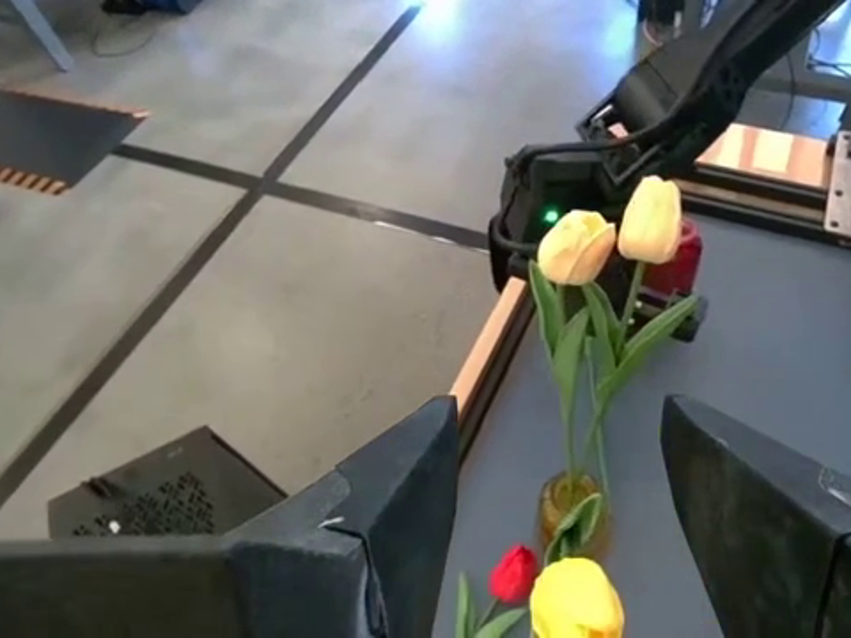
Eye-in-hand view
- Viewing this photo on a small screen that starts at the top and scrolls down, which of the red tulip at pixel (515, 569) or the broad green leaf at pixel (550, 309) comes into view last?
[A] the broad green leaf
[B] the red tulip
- B
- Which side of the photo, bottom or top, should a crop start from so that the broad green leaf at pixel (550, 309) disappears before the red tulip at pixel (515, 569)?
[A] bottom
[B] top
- B
